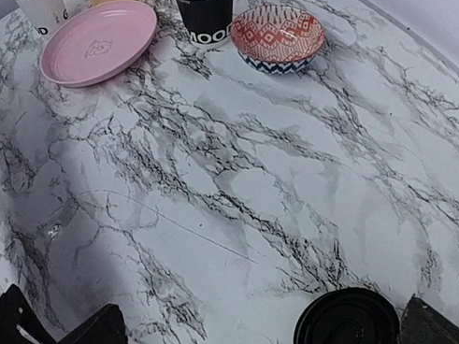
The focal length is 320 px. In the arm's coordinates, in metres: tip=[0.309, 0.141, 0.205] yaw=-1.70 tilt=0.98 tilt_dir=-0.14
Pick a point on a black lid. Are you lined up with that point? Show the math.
Black lid: pixel (348, 329)
Going straight down, the gripper lands at: (259, 331)
Error right in the image ≈ 0.076 m
Error up in the image ≈ -0.003 m
Image right, in the arm's axes = (cos(yaw), sin(yaw)) = (cos(-1.70), sin(-1.70)) = (-0.129, -0.992)
Image up, in the arm's axes = (-sin(yaw), cos(yaw)) = (0.992, -0.129)
Move = error right · image right + error up · image up = 0.076 · (-0.129, -0.992) + (-0.003) · (0.992, -0.129) = (-0.013, -0.075) m
New position = tip + move = (0.309, 0.141) + (-0.013, -0.075) = (0.296, 0.066) m
Distance to move = √((-0.013)² + (-0.075)²) = 0.076 m
Lined up (within 0.02 m)? 0.076 ≥ 0.02, so no
